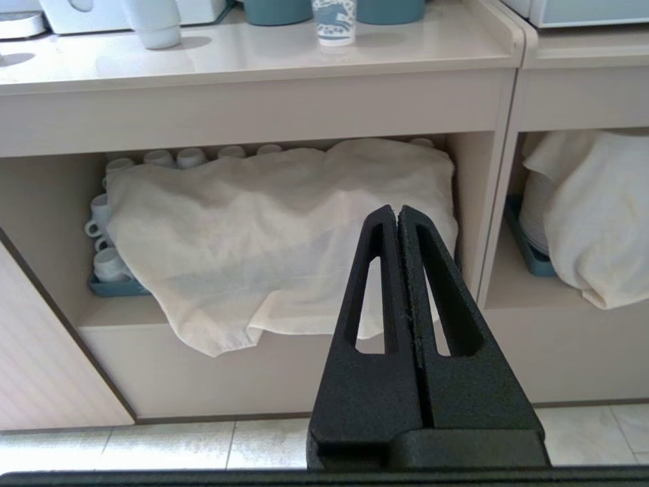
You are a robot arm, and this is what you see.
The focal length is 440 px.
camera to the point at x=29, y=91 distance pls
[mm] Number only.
615
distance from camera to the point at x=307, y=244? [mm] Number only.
865
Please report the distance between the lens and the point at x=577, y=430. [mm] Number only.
1042
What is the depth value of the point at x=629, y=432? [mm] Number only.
1023
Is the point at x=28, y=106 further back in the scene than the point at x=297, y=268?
no
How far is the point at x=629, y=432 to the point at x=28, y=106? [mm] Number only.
1379
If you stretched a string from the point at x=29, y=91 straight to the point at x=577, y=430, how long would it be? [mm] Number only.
1286
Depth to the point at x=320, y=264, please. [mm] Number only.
874
